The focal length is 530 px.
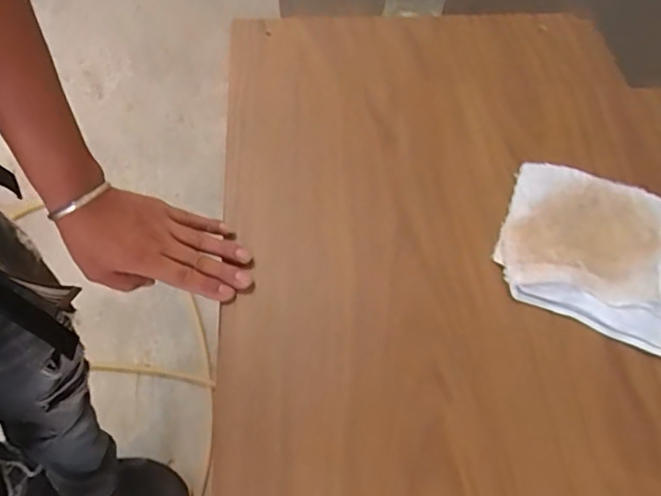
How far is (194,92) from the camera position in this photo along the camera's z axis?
1682 mm

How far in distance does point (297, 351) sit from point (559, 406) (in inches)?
8.29

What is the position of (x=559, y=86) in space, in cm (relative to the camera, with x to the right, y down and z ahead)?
(26.3, -18.8, 64.7)

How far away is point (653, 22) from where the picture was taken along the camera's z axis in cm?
114.0

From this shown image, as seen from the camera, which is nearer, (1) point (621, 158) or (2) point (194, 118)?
(1) point (621, 158)

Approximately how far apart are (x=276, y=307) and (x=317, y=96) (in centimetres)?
26.3

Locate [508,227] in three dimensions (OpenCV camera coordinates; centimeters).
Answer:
(16.5, -2.1, 52.5)

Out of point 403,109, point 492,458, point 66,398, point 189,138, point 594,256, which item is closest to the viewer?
point 492,458

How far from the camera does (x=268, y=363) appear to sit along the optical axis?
1.512 feet

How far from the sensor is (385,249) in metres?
0.53

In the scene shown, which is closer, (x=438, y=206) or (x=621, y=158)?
(x=438, y=206)

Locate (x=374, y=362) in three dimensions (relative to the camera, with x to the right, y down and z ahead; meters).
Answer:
(0.035, 0.096, 0.459)

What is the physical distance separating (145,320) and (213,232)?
796mm

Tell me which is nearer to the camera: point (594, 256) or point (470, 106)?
point (594, 256)

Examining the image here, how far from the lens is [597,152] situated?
0.61m

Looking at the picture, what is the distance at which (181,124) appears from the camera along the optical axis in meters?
1.59

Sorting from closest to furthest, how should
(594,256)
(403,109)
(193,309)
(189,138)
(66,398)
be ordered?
(594,256), (403,109), (66,398), (193,309), (189,138)

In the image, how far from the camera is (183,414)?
3.679 ft

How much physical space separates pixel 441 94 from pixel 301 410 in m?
0.40

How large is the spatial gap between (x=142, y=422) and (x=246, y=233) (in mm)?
744

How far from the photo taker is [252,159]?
582mm

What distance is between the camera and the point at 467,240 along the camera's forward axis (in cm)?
52.9

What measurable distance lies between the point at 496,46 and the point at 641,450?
482mm
